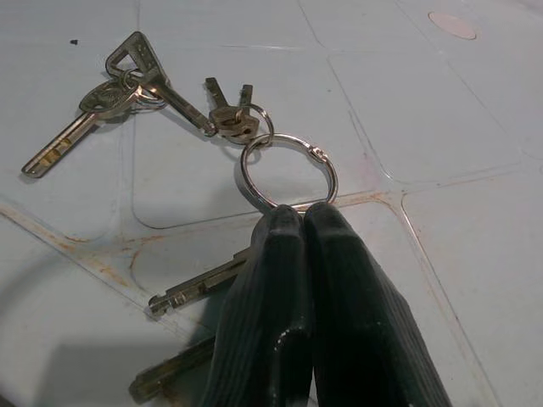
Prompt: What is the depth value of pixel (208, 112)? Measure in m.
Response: Approximately 0.15 m.

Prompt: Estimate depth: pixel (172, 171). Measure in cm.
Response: 13 cm or so.

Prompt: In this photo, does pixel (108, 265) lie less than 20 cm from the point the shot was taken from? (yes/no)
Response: yes

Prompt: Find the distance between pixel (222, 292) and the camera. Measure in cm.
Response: About 11 cm from the camera.

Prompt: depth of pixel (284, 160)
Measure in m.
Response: Its depth is about 0.15 m.

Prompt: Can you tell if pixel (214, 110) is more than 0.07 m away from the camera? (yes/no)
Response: yes

